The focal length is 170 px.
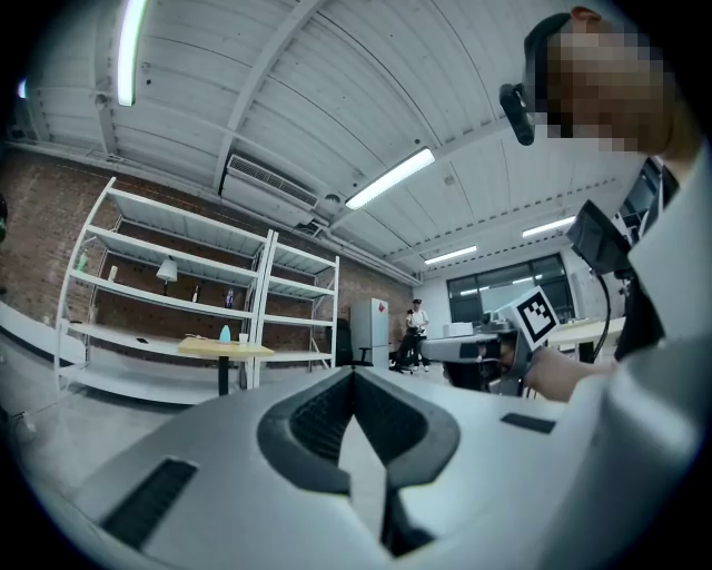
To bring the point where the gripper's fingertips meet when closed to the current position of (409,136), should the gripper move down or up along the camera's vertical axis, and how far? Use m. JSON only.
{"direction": "up", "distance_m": 1.713}

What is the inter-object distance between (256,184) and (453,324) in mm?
3784

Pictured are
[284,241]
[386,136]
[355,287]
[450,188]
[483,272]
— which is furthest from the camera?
[483,272]

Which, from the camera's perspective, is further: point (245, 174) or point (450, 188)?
point (450, 188)

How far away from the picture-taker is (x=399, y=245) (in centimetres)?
376.6

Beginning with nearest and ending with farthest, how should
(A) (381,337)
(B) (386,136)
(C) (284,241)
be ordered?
(B) (386,136) < (C) (284,241) < (A) (381,337)

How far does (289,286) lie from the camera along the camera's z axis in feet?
6.651

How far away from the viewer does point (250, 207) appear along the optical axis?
83.17 inches

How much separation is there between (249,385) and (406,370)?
3022 mm

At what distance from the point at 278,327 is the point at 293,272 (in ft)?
2.949

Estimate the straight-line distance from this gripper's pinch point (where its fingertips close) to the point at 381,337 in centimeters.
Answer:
296.4

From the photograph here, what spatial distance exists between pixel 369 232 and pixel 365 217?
0.453 metres

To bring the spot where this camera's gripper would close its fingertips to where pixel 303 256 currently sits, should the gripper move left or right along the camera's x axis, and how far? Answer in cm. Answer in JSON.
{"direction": "left", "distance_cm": 68.7}

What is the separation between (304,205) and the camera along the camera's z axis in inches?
89.14

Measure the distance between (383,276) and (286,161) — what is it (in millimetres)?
3449

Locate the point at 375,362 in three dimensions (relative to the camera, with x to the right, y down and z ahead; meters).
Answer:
(0.350, 1.296, 2.650)

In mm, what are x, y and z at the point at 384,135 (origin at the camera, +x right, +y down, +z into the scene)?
(331, -1660, 1487)

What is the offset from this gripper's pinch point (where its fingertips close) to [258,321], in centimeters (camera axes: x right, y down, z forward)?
(-96.2, 30.9, 141.7)

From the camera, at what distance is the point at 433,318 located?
4840 mm

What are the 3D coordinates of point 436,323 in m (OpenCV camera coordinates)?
(2.484, 1.168, 4.729)

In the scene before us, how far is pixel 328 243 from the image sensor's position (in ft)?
9.695

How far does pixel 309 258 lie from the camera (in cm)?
216.2

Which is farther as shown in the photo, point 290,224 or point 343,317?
point 343,317

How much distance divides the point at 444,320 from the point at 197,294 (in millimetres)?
5434

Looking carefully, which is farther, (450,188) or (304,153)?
(450,188)

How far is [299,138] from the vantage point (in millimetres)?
1509

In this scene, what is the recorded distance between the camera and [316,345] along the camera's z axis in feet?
8.614
